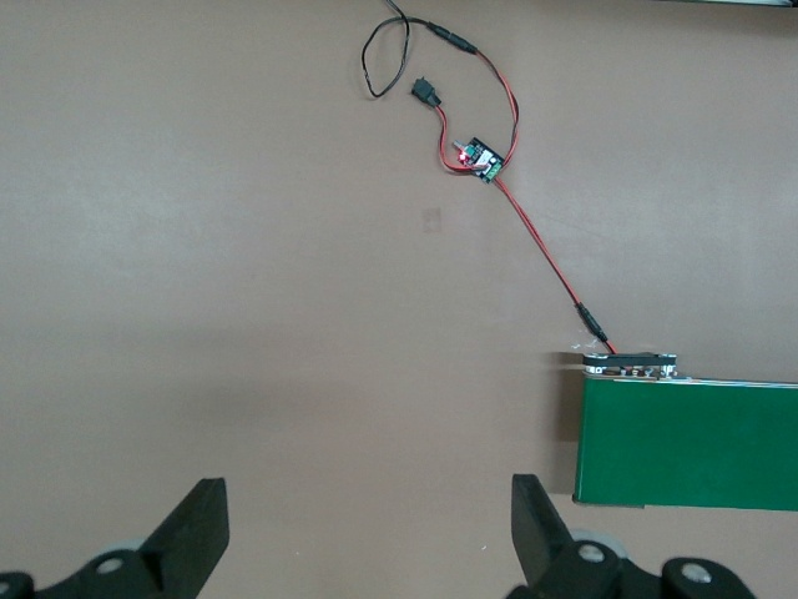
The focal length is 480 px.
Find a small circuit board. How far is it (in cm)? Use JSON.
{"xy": [475, 155], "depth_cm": 59.1}
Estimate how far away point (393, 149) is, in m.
0.598
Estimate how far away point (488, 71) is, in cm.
59.0
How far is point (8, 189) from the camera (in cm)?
59.9
